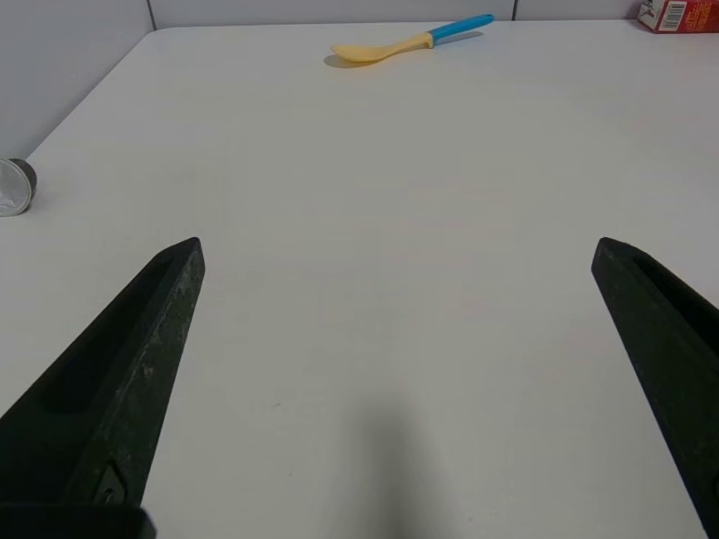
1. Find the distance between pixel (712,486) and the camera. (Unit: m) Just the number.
0.093
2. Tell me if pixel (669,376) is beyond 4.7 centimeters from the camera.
Yes.
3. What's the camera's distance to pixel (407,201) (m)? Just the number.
0.353
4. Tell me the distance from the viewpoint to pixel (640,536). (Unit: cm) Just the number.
20.4
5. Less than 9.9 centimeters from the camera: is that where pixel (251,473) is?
No.
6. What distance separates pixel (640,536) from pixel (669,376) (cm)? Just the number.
13.8
